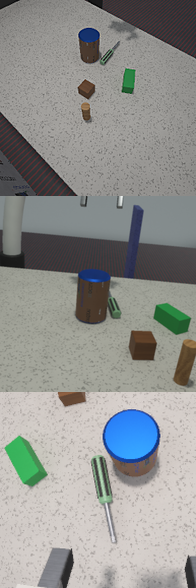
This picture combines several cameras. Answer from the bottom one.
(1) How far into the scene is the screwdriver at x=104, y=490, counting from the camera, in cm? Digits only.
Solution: 39
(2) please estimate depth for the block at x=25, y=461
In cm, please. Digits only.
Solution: 41
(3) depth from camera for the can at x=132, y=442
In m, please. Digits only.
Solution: 0.30
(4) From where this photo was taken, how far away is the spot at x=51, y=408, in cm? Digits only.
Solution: 45
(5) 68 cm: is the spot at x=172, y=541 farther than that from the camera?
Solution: no
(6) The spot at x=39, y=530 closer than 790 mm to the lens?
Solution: yes
